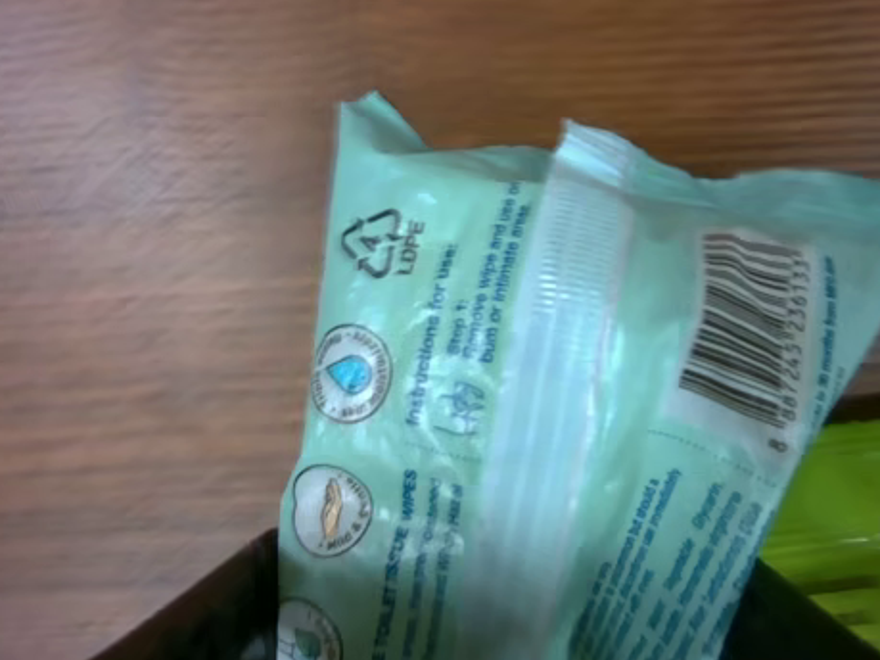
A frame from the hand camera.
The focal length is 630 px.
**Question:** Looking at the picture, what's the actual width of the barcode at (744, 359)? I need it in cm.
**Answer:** 1.2

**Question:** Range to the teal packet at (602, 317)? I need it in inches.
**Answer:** 2.9

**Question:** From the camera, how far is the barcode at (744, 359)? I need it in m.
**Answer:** 0.072

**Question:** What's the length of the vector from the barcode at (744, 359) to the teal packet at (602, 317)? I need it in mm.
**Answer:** 17

